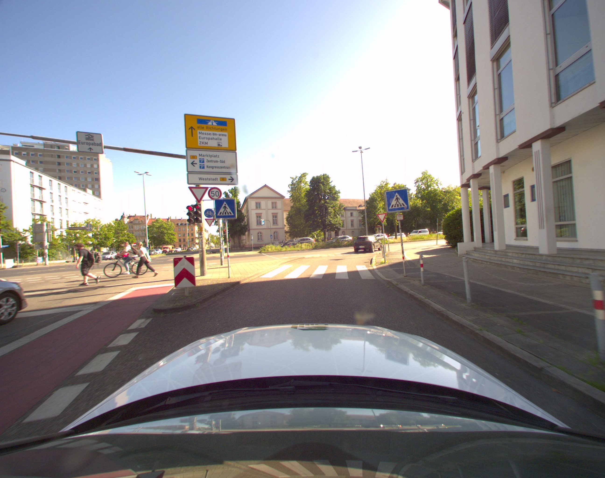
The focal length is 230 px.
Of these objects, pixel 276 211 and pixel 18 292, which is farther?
pixel 276 211

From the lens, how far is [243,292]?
6562 mm

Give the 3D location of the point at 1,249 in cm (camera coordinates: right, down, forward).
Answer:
(-5139, 196, 3814)

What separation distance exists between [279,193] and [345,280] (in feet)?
171

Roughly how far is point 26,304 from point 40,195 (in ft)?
213

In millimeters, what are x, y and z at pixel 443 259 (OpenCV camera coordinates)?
(6875, 1098, 11408)

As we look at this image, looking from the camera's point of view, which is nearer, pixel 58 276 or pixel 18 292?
pixel 18 292

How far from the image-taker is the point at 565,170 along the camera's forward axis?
785 centimetres

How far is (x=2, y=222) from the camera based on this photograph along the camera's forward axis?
39.6 meters

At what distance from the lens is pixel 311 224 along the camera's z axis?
171ft

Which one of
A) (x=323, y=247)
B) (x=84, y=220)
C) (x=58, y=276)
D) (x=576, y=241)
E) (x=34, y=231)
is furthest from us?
(x=84, y=220)

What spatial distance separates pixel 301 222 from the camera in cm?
5895

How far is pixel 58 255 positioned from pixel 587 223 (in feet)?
228

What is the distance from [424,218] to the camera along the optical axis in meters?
73.9

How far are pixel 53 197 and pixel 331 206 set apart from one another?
62244 millimetres

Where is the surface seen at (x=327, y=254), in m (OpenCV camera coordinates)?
(1.81, 1.48, 20.10)

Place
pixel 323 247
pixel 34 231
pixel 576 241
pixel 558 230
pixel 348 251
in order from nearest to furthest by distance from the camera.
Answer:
pixel 576 241 → pixel 558 230 → pixel 348 251 → pixel 323 247 → pixel 34 231

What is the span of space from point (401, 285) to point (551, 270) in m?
3.89

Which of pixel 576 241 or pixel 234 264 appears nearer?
pixel 576 241

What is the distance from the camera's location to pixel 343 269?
10955mm

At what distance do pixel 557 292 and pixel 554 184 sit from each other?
5919 mm

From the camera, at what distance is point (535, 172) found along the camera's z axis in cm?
712

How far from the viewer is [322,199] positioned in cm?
5367
